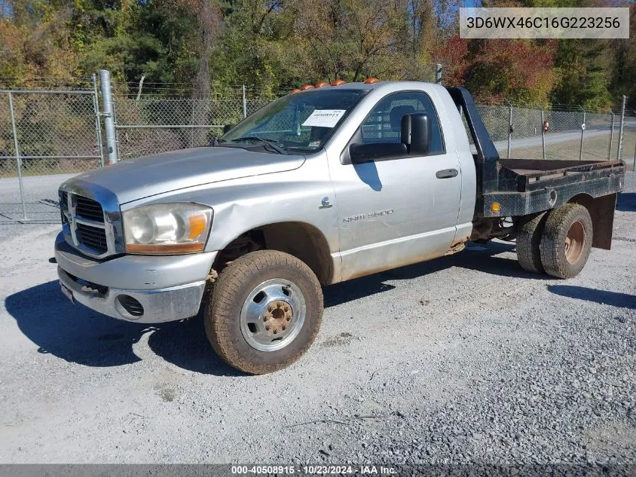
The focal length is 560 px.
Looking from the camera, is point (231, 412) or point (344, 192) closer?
point (231, 412)

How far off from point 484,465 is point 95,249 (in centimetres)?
281

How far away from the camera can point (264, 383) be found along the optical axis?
3.89 meters

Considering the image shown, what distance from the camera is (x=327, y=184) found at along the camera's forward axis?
4168 millimetres

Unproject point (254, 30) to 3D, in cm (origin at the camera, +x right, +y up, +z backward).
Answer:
(-332, 1084, -2894)

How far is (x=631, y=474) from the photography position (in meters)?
2.85

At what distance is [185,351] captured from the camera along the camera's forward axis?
4.44 m

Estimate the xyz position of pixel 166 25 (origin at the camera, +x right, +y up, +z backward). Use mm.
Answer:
(-7631, 10770, -28042)

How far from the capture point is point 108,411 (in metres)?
3.56

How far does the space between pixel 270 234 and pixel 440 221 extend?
1611 millimetres

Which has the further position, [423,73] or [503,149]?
[423,73]

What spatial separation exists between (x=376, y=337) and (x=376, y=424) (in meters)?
1.35

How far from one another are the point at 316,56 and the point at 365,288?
70.4 ft

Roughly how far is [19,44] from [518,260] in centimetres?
2292

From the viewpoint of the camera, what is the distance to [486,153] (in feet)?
17.9

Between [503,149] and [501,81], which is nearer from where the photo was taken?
[503,149]

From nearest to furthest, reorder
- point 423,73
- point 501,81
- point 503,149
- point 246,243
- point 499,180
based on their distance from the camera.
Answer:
point 246,243 < point 499,180 < point 503,149 < point 423,73 < point 501,81

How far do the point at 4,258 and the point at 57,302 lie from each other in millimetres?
2477

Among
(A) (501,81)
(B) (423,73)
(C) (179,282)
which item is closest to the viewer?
(C) (179,282)

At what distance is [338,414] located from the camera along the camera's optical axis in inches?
136

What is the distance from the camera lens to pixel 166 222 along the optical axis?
3.51 m

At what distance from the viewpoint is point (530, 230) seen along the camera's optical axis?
238 inches

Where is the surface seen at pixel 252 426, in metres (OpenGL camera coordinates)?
(-0.39, -1.14, -3.36)
